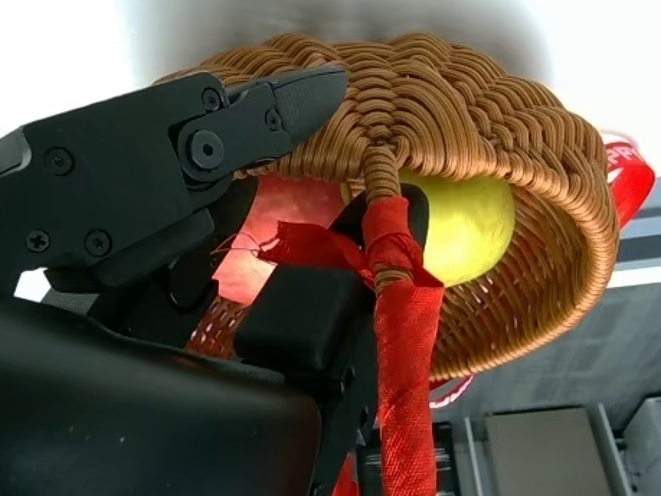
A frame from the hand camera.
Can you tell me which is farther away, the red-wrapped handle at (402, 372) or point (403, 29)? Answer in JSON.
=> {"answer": "point (403, 29)"}
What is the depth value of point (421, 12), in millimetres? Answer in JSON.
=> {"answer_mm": 220}
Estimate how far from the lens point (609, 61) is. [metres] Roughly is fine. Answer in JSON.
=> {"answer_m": 0.24}
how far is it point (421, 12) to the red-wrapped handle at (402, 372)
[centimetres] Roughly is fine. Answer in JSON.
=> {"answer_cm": 16}
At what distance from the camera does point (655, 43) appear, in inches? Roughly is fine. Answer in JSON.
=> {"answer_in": 9}
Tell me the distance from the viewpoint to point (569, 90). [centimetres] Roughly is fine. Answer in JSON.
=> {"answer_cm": 26}
